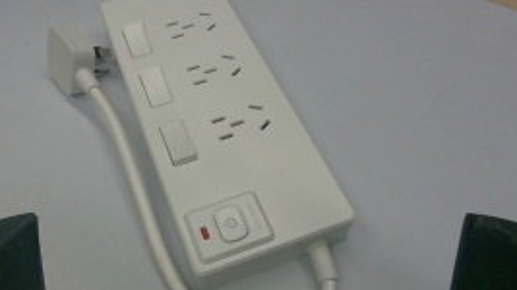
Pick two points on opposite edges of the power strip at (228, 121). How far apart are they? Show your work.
Real size: about 8.4 cm
Edges: (149, 147), (287, 102)
Size in the image = sqrt((287 - 149)^2 + (147 - 102)^2) = 145 px
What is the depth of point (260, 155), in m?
0.228
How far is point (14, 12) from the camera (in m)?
0.335
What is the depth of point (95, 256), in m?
0.233
